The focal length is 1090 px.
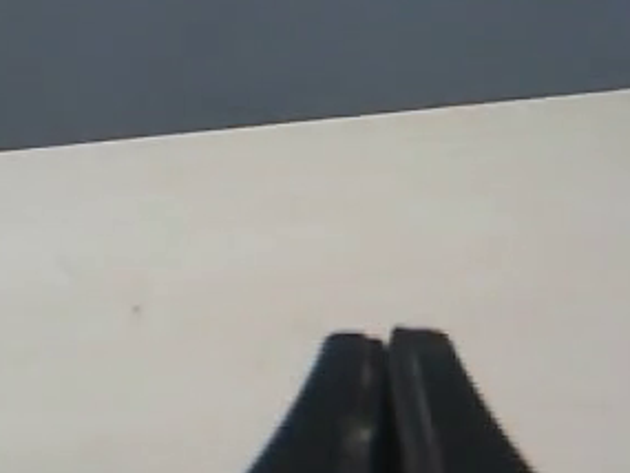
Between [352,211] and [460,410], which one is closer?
[460,410]

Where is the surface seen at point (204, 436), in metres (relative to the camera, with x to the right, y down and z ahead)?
(-0.048, 0.087, 0.497)

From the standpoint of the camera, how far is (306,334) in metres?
0.544

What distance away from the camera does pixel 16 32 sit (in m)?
0.855

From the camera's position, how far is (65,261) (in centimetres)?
60.9

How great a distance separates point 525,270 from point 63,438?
0.240 m

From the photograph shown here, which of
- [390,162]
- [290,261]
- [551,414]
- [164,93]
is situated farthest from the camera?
[164,93]

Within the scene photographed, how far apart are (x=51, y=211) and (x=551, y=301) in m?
0.294

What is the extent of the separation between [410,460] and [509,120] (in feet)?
2.029

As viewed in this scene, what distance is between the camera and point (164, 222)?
632 millimetres

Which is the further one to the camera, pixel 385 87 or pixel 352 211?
pixel 385 87

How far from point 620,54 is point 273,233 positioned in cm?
44.2

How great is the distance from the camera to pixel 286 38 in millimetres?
878

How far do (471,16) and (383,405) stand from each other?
816 mm

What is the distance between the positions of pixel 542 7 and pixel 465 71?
0.276ft

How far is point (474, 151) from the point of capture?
0.667m

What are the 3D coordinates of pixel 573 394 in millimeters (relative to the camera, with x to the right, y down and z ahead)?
(117, 71, 497)

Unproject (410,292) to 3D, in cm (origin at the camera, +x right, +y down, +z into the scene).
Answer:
(4.9, 2.9, 56.2)

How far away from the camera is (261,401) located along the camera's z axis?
1.673ft

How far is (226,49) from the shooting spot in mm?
877

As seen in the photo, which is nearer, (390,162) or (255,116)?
(390,162)

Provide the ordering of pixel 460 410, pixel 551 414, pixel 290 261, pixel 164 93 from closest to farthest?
pixel 460 410
pixel 551 414
pixel 290 261
pixel 164 93

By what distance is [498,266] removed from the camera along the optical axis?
1.885 ft
